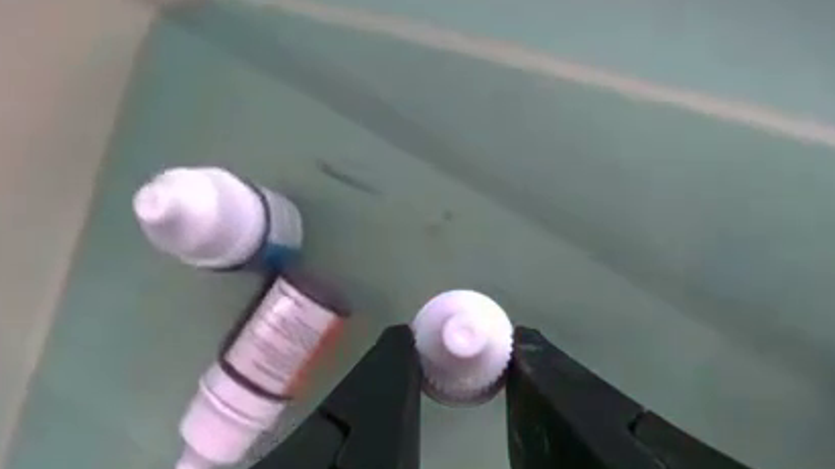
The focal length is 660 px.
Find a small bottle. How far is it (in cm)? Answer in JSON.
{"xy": [464, 346], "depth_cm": 9.2}
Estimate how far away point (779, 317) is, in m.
0.13
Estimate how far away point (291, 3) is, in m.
0.16
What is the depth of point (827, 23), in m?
0.14
